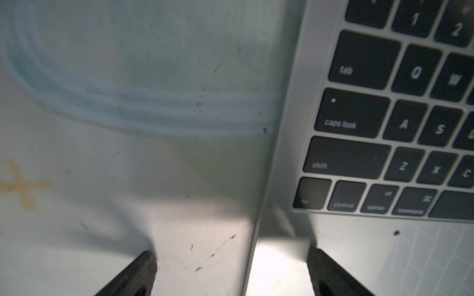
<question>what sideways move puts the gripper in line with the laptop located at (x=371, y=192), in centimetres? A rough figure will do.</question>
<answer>Right: 7cm</answer>
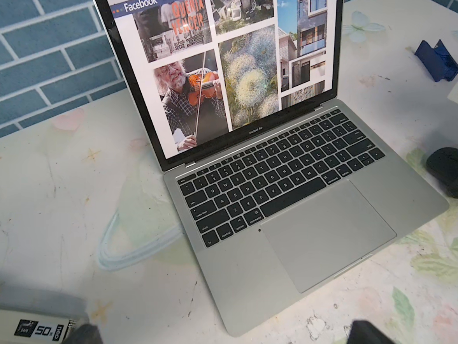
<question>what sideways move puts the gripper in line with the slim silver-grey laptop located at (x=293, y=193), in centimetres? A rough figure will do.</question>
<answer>Right: 9cm</answer>
